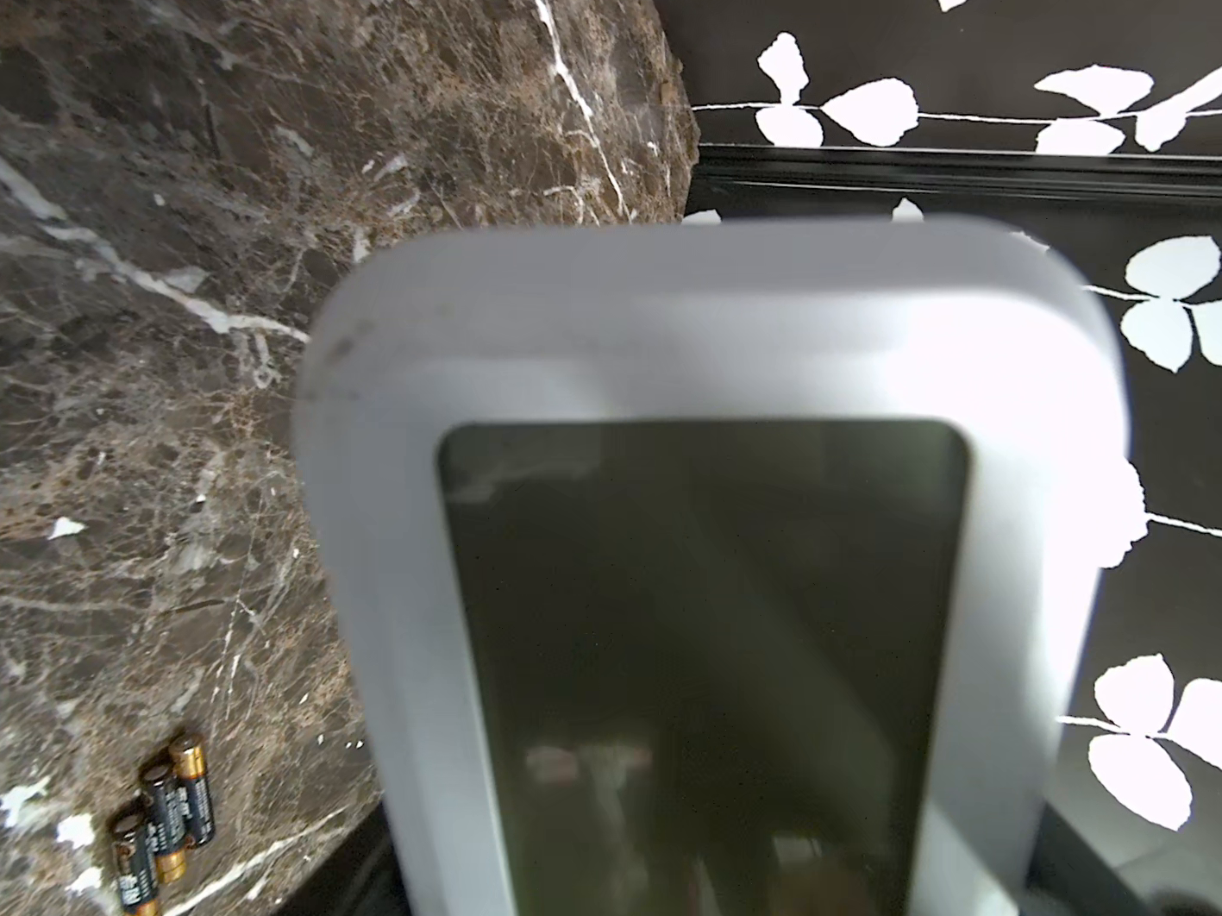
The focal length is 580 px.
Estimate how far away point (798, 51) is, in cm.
56.5
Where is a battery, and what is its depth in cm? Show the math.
Pixel: (189, 745)
Opposite edges: (182, 734), (208, 842)
Apparent size = √((208 − 182)² + (842 − 734)²) = 111 px
Physical size ≈ 4.5 cm
Distance from the camera = focal length × physical size ÷ apparent size = 580 × 4.5 ÷ 111 = 23.5 cm
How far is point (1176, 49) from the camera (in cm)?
49.0
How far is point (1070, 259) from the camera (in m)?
0.626
